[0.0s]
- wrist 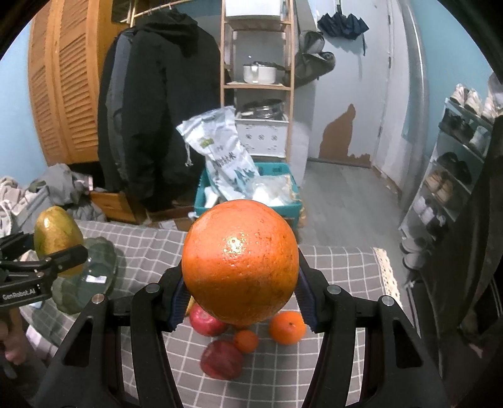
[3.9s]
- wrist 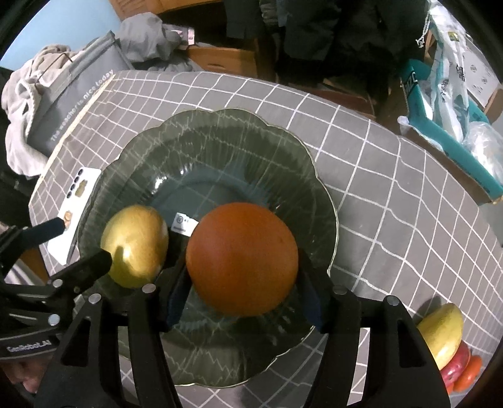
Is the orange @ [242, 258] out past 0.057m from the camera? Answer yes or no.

yes

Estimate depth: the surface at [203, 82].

0.236m

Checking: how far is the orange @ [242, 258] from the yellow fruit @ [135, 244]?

0.100m

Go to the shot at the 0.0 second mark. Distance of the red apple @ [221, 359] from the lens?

0.213m

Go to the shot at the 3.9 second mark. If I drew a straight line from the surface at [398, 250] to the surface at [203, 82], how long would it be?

0.308m

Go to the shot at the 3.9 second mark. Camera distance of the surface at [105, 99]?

0.296m

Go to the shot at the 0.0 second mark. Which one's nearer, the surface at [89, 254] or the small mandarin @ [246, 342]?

the small mandarin @ [246, 342]

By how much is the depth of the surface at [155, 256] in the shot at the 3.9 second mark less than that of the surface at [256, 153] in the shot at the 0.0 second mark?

0.689m

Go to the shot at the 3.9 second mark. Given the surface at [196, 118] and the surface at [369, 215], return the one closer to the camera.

the surface at [369, 215]

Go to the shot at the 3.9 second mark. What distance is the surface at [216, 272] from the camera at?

0.075m

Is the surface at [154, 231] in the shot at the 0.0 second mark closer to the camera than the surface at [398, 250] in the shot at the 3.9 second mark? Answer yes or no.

no

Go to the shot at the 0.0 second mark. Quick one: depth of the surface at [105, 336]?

0.044m

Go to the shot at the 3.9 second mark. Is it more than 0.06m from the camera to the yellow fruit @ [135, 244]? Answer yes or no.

yes

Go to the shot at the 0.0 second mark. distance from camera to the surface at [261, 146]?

0.806m

